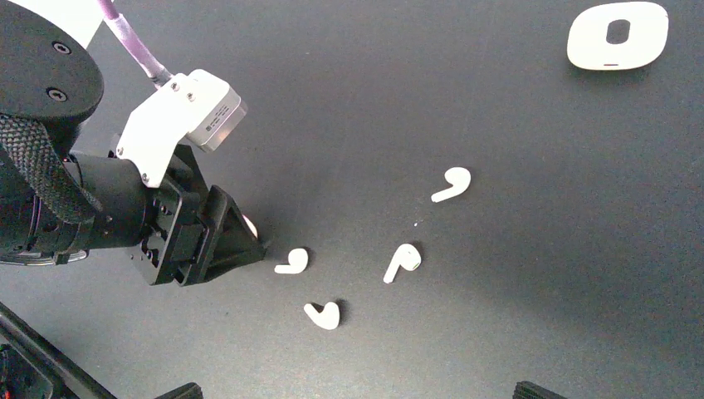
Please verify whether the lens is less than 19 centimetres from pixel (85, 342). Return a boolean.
False

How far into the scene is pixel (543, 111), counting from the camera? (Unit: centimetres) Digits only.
25.3

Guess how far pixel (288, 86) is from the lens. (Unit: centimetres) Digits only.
36.5

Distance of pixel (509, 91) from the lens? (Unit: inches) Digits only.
10.6

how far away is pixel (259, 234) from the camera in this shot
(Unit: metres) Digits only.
0.319

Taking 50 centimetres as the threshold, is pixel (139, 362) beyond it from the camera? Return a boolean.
False

